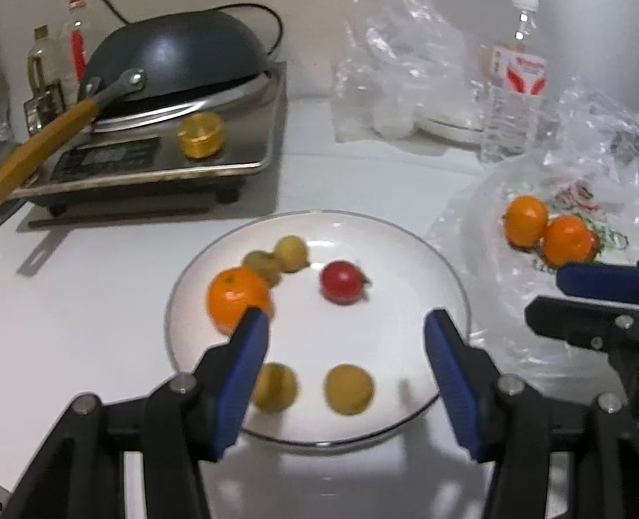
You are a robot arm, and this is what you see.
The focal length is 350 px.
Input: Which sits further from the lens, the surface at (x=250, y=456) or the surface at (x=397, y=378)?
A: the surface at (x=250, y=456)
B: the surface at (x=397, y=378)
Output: B
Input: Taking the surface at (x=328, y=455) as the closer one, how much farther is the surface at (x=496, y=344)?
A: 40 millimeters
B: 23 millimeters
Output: A
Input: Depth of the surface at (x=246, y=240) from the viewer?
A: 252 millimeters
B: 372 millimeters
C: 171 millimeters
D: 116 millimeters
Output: A
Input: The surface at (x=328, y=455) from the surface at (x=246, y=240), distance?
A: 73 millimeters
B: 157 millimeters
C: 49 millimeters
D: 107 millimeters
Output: B
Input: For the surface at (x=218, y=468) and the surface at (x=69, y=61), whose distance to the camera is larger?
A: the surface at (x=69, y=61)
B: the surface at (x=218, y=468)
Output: A
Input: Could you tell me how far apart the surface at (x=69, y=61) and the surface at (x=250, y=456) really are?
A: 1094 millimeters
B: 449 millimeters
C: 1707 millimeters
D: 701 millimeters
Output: D
